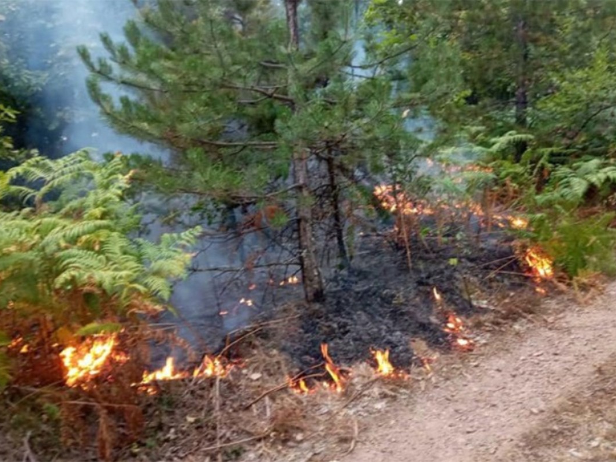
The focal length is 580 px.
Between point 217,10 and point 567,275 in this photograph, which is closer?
point 217,10

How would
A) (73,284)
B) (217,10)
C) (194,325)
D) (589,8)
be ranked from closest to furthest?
(73,284) → (217,10) → (194,325) → (589,8)

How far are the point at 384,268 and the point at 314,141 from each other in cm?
249

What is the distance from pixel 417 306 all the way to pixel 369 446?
218 cm

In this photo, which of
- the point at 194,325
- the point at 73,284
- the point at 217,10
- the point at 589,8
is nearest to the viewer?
the point at 73,284

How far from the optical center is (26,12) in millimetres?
8961

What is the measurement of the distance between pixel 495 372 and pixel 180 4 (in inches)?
182

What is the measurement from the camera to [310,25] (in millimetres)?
6230

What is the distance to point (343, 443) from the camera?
184 inches

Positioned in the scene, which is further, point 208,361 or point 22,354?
point 208,361

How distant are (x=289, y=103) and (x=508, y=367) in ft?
11.1

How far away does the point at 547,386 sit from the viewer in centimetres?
509

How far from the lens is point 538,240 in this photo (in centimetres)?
715

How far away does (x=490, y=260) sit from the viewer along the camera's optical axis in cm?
741

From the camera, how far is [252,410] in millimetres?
5018

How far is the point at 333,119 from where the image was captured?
5151mm

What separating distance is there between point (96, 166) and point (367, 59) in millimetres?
2897

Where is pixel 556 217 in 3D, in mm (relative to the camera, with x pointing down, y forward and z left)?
(-177, 7603, -3243)

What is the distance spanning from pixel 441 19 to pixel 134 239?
4.53 meters

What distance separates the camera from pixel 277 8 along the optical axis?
6.92 metres

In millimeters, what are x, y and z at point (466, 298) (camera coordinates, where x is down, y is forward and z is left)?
(777, 6670, -1818)

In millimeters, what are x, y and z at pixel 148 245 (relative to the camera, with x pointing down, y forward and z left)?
(125, 4965, 1354)

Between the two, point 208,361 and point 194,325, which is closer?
point 208,361
